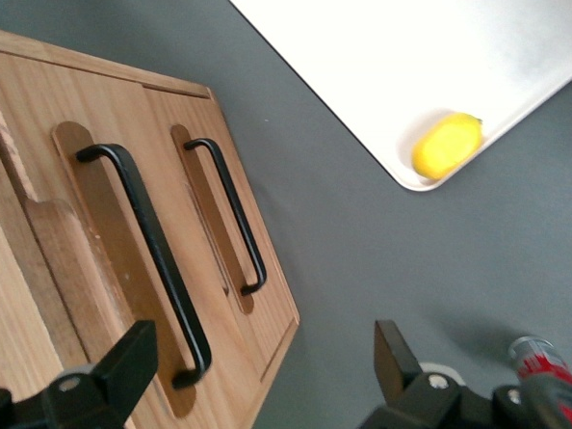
Query: camera to the black handle located at (118, 155) distance pls
(Unit: centimeters)
Result: Approximately 22.6 centimetres
Query: Please give the horizontal and the vertical move that line up the jaws with the black handle located at (118, 155). (Unit: centimeters)
Result: 9.2 centimetres to the left, 7.1 centimetres up
